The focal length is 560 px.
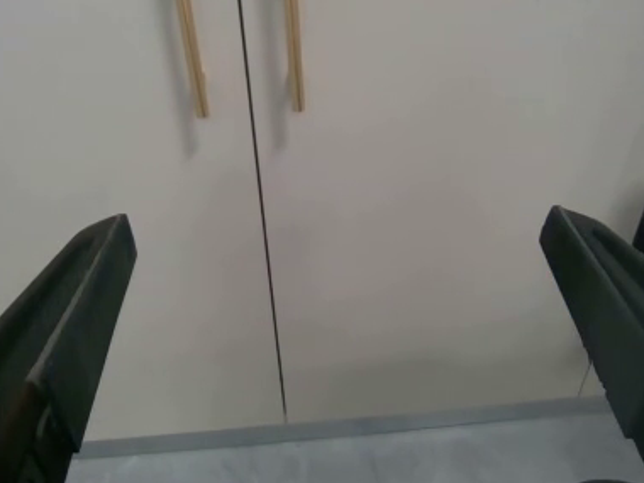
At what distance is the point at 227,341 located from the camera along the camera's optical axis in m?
0.614

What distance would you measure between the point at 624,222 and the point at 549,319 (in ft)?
0.447

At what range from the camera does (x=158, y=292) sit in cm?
56.3

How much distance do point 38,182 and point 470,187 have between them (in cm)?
39.3

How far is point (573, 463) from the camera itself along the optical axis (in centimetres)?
76.8

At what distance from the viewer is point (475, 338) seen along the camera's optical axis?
651 millimetres

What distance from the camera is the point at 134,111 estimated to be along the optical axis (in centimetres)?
45.2

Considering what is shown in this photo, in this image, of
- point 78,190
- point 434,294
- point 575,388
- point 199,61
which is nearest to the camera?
point 199,61

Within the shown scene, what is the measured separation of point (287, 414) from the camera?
700 millimetres

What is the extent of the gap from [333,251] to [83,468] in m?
0.516

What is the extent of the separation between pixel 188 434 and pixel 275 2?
1.906ft

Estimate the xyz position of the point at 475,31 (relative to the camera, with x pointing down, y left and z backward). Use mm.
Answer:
(-167, -121, -447)

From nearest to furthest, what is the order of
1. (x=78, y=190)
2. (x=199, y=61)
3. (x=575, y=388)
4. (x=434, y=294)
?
(x=199, y=61) → (x=78, y=190) → (x=434, y=294) → (x=575, y=388)

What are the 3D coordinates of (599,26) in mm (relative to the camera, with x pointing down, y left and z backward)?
(-173, -222, -457)

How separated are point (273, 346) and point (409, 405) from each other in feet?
0.683

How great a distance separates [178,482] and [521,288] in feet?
1.704

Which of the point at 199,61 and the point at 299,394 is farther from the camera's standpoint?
the point at 299,394

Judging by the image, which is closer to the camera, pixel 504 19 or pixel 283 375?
pixel 504 19

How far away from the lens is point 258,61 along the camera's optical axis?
1.447 feet

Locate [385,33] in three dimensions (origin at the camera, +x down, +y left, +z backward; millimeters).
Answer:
(-163, -49, -440)

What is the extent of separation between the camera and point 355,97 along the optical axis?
0.467 metres

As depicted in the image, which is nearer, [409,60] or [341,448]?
[409,60]

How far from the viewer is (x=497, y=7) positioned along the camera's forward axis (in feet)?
1.439
